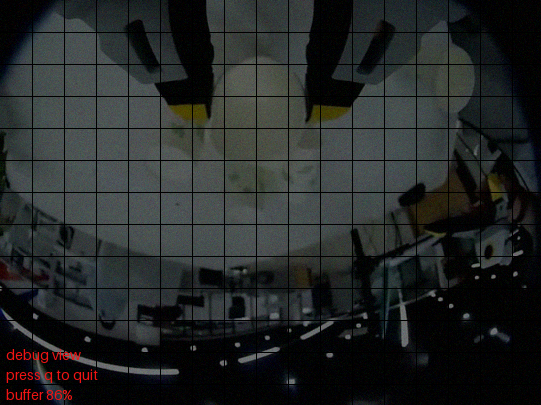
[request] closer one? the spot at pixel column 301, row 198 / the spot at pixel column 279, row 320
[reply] The spot at pixel column 301, row 198
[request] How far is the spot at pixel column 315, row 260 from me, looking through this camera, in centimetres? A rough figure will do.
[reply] Approx. 453 cm
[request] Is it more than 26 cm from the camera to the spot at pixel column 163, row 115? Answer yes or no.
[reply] No
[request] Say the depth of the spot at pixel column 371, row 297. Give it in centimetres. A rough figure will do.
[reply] Approx. 51 cm
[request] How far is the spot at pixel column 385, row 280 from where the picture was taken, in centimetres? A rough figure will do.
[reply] Approx. 41 cm
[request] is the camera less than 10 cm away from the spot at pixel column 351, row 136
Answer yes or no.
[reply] No
